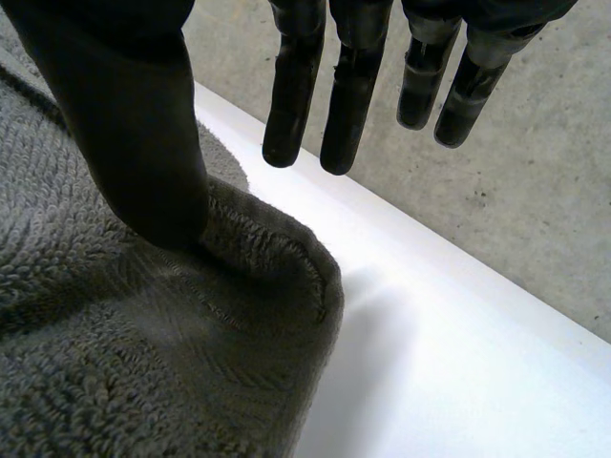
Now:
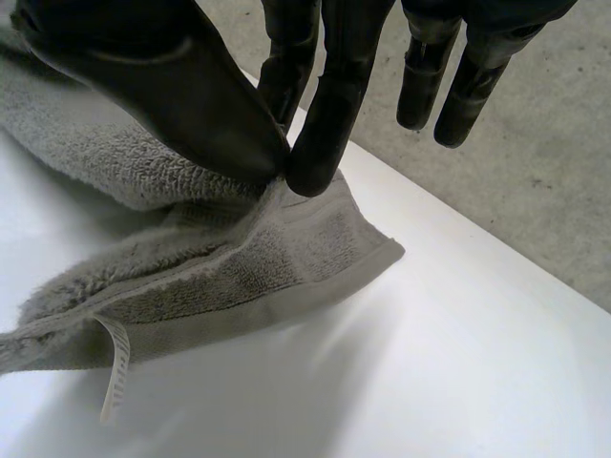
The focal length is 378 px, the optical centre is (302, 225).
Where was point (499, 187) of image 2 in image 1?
[606, 270]
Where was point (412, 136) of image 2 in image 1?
[475, 201]
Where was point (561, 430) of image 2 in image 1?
out of view
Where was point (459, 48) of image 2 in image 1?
[538, 90]
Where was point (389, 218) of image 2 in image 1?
[467, 316]
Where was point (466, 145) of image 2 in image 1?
[552, 213]
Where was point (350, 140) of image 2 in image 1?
[392, 204]
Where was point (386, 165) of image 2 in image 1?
[440, 237]
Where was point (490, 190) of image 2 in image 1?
[591, 274]
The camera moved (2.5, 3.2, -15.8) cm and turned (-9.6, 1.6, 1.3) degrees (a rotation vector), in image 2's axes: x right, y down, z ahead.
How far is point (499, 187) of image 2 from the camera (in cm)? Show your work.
Same point in image 1: (606, 270)
Lens distortion: small
With the camera's turn undone = (606, 270) rotated by (9.6, -1.6, -1.3) degrees = (588, 200)
Shift in x = 588 - 499 = 89 px
Pixels from centre = 588 - 302 = 286 px
Depth = (focal length * move right - pixels from centre * move ahead) / shift = (378 * 2.5 - 286 * (-15.8)) / 89 = (945 - (-4518.8)) / 89 = 5463.8 / 89 = 61.4 cm
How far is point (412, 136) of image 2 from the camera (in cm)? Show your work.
Same point in image 1: (475, 201)
Lens distortion: small
With the camera's turn undone = (475, 201) rotated by (9.6, -1.6, -1.3) degrees = (465, 133)
Shift in x = 465 - 412 = 53 px
Pixels from centre = 465 - 302 = 163 px
Depth = (focal length * move right - pixels from centre * move ahead) / shift = (378 * 2.5 - 163 * (-15.8)) / 53 = (945 - (-2575.4)) / 53 = 3520.4 / 53 = 66.4 cm
